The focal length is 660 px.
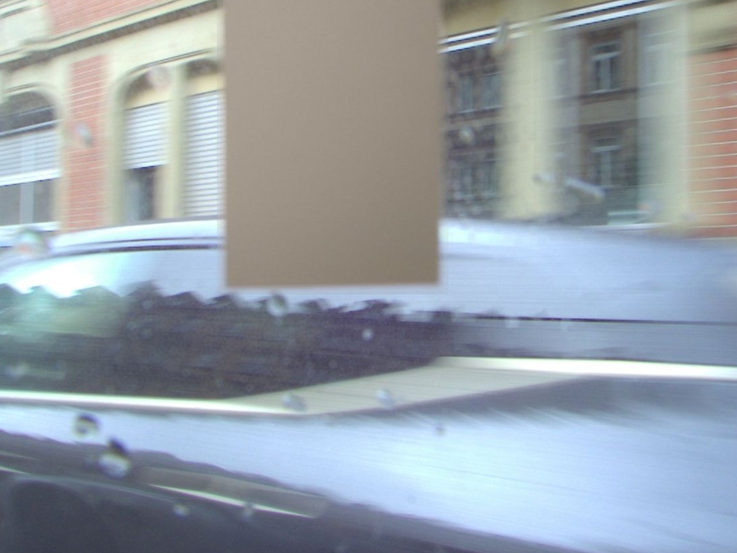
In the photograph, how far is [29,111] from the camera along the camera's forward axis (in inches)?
358

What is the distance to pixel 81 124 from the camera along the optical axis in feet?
26.9

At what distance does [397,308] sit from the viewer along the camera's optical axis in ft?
5.19

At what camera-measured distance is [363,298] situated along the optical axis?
1594 mm

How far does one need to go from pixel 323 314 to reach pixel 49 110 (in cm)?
890

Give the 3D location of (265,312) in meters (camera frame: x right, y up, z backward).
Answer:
(-0.27, -0.09, -1.69)

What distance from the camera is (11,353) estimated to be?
3.10 metres

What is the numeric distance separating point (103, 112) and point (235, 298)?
7115 millimetres

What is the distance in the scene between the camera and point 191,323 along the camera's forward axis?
1.82 meters

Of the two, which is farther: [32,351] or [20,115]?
[20,115]

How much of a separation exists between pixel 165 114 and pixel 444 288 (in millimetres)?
6928

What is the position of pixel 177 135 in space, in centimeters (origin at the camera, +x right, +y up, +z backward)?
(-215, 152, -730)

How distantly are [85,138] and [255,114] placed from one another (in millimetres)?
2786

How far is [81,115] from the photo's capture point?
8170 mm

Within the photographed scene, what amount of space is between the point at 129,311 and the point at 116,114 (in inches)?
264

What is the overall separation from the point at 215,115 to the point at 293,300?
6.06 metres

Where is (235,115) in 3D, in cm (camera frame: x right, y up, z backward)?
(-145, 168, -709)

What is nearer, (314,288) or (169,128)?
(314,288)

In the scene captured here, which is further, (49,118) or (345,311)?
(49,118)

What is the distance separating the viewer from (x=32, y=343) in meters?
3.19

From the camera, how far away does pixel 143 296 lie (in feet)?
6.39

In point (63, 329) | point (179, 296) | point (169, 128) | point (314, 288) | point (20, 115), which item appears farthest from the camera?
point (20, 115)

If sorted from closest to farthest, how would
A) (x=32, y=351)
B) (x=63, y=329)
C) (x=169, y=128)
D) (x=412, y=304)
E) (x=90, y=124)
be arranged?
(x=412, y=304) < (x=32, y=351) < (x=63, y=329) < (x=169, y=128) < (x=90, y=124)
